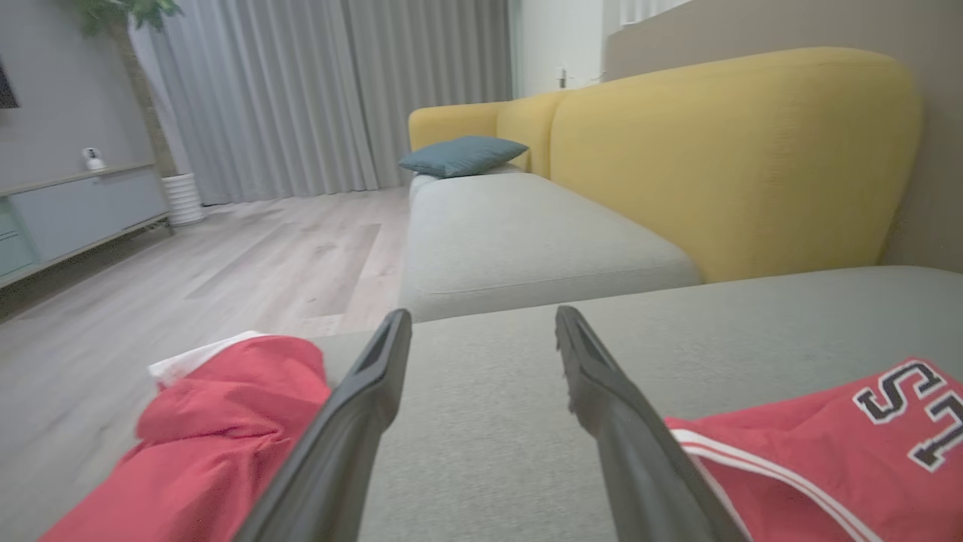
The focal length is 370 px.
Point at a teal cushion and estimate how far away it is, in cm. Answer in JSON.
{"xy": [460, 155], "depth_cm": 168.2}
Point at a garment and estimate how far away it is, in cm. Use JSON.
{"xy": [827, 452], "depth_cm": 20.1}
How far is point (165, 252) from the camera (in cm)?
215.3
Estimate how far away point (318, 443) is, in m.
0.062
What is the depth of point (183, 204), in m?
2.720
